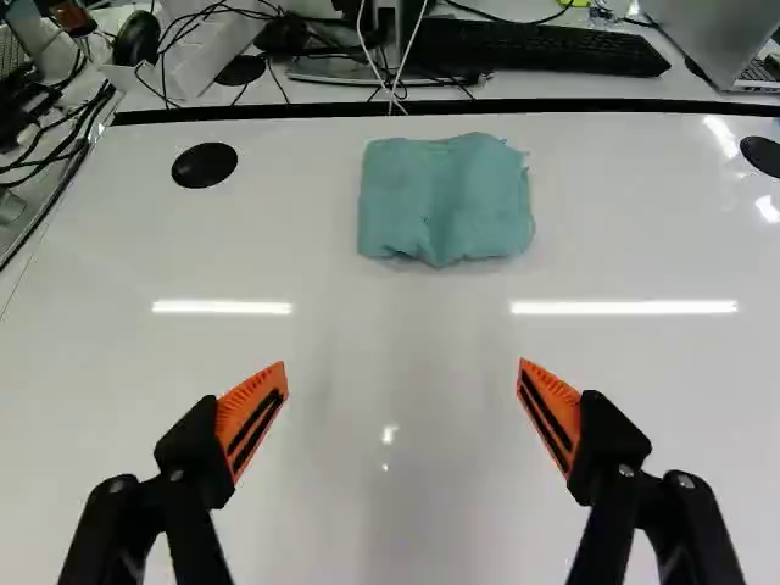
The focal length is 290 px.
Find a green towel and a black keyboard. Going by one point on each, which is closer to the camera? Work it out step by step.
Green towel: pixel (443, 201), depth ≈ 34.7 cm
Black keyboard: pixel (447, 43), depth ≈ 46.1 cm
Compare the depths: 34.7 < 46.1
Answer: green towel
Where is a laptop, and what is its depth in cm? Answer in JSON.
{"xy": [705, 29], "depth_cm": 45.6}
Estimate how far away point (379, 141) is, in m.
0.387
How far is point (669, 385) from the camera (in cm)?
27.8
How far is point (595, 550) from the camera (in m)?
0.081
